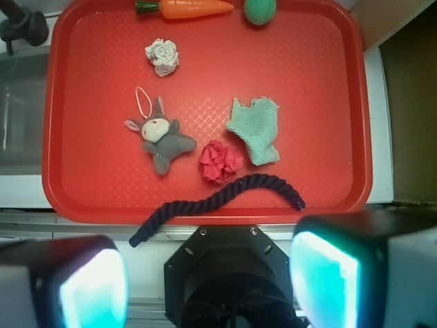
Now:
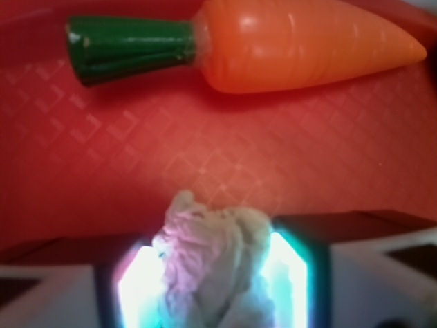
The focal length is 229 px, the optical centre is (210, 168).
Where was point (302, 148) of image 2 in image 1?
[187, 33]
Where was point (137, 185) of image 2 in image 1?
[145, 38]
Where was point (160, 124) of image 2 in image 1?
[152, 25]
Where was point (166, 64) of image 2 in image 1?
[153, 10]
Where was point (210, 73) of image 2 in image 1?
[162, 12]
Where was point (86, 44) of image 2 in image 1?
[138, 5]
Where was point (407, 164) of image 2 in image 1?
[221, 40]
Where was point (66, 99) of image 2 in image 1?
[132, 19]
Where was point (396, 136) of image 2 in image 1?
[218, 32]
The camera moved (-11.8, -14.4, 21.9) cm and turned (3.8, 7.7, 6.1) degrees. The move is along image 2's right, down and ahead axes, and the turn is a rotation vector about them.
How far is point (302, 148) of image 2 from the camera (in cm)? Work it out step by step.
Same point in image 1: (187, 33)
Lens distortion: small
Without the rotation = (187, 33) rotated by (-3.8, -7.7, -6.1) degrees = (143, 54)
Parallax in x = 143 − 302 = -159 px
Pixels from centre = 143 − 210 = -67 px
Depth = (focal length × move right − pixels from centre × move ahead) ÷ parallax = (229 × (-11.8) − (-67) × 21.9) ÷ (-159) = (-2702.2 − (-1467.3)) ÷ (-159) = -1234.9 ÷ (-159) = 7.8 cm
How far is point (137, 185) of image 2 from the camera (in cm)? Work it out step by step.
Same point in image 1: (145, 38)
Lens distortion: too large to triangulate
Estimated depth ≈ 6.8 cm
